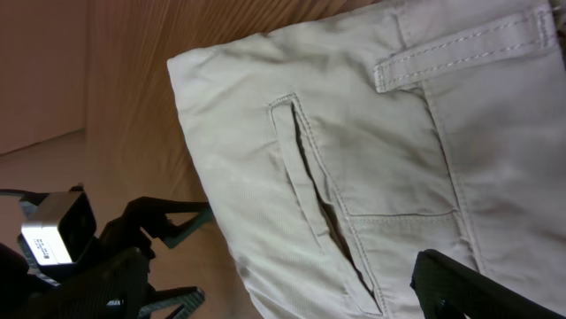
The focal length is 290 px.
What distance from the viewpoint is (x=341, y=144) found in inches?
6.79

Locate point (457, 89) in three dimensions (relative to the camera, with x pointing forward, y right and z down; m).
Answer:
(0.128, 0.080, -0.031)

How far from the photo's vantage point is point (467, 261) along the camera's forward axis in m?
0.153

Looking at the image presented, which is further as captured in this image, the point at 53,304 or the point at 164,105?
the point at 164,105

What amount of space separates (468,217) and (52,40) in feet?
2.024

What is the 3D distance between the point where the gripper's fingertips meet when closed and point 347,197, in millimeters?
95

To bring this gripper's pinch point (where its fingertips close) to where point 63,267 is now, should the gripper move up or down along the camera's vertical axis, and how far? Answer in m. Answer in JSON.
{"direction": "down", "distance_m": 0.051}

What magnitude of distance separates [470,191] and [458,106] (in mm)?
43

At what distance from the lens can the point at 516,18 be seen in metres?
0.106

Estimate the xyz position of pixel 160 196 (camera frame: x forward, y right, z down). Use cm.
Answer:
(54.0, -22.6, 7.1)

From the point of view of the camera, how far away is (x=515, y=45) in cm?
10.8

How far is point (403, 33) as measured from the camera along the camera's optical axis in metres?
0.135

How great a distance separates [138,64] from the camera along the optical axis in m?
0.382

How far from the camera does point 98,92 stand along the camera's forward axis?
590 mm

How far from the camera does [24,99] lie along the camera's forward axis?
0.591 meters

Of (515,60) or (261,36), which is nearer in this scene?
(515,60)

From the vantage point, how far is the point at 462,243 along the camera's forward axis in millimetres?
151

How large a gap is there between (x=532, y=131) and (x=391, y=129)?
0.059 meters

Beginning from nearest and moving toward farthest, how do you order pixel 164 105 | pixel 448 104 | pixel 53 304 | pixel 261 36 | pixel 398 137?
1. pixel 53 304
2. pixel 448 104
3. pixel 398 137
4. pixel 261 36
5. pixel 164 105

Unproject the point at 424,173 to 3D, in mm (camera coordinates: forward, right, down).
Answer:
(152, 76, 8)

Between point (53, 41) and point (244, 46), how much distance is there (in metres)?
0.466

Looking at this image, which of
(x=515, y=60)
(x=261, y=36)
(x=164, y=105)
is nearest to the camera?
(x=515, y=60)

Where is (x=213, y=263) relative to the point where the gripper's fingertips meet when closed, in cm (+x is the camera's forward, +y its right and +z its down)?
(37.3, -10.9, 13.7)

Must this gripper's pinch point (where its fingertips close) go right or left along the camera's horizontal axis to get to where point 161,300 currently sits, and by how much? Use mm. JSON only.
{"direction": "left", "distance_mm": 87}

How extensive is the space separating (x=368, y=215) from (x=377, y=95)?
72 millimetres

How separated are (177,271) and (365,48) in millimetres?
691
